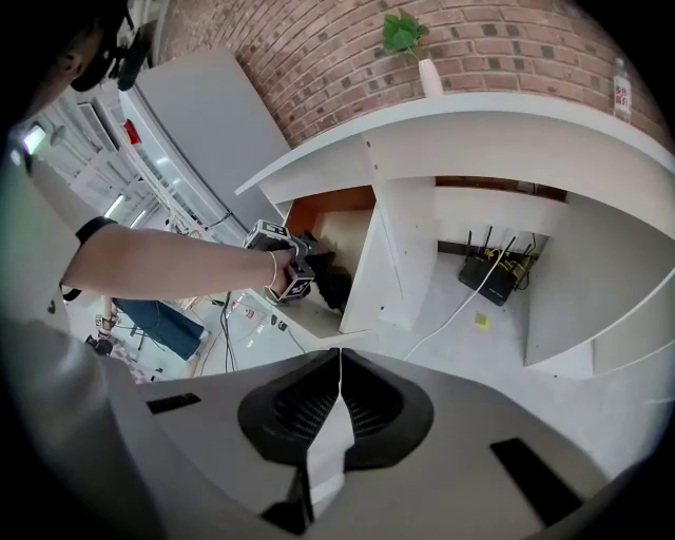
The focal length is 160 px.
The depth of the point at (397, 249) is 0.299 meters.
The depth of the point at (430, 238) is 0.576 meters.
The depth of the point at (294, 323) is 0.234 meters.
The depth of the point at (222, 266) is 0.196 meters.
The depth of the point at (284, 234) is 0.298 meters.
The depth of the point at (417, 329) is 0.650 meters.
